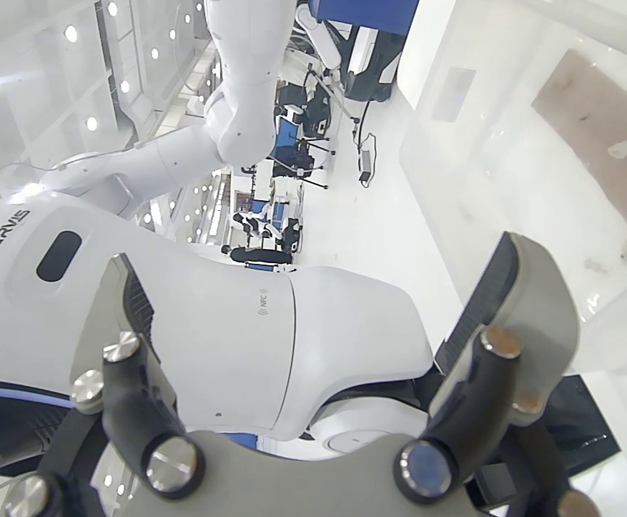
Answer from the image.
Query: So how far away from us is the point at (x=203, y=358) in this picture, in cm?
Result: About 38.2 centimetres.
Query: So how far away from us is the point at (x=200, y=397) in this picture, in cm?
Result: About 38.1 centimetres.
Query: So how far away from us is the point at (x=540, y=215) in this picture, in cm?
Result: About 32.9 centimetres.
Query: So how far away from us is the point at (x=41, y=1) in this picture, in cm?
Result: About 311.3 centimetres.
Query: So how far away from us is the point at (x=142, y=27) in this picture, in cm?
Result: About 474.0 centimetres.
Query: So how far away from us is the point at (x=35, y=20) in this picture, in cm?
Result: About 311.1 centimetres.
